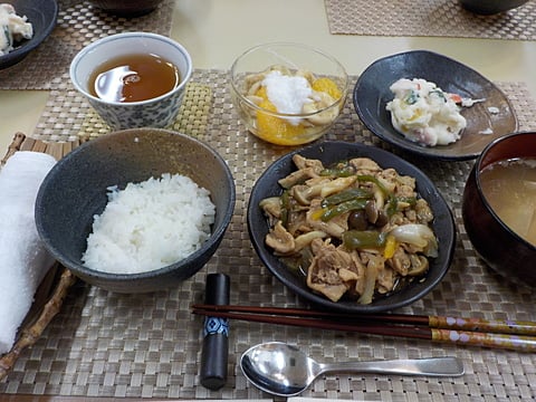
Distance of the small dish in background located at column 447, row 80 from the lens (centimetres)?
72.6 cm

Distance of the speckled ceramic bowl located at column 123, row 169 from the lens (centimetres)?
59.7 cm

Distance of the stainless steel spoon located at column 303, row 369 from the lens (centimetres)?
51.2 cm

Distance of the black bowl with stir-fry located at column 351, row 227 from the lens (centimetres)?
56.2 cm

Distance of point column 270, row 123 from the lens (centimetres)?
65.6 cm

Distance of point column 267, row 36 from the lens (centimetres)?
84.1 cm

